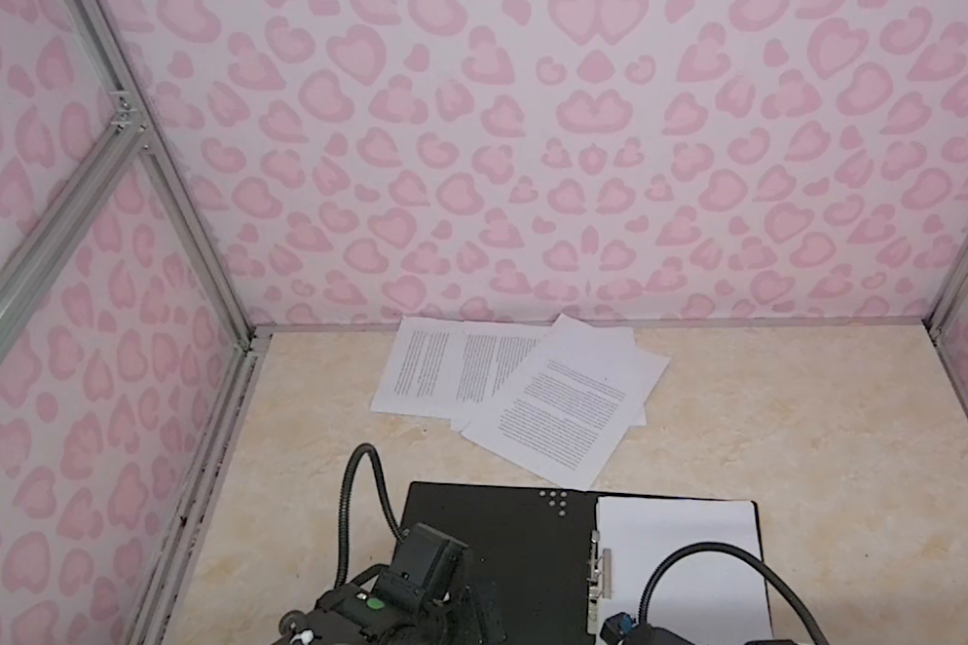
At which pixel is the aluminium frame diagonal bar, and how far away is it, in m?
(123, 136), 0.906 m
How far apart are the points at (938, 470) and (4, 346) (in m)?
1.15
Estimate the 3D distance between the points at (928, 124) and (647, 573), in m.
0.73
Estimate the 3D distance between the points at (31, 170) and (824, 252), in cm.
106.6
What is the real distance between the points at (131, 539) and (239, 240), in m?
0.47
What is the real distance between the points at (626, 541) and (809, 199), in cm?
57.7
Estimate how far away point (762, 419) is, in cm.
111.4
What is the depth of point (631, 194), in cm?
108.0
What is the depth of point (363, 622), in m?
0.61
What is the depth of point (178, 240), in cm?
108.8
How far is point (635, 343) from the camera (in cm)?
120.6
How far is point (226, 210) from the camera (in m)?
1.09
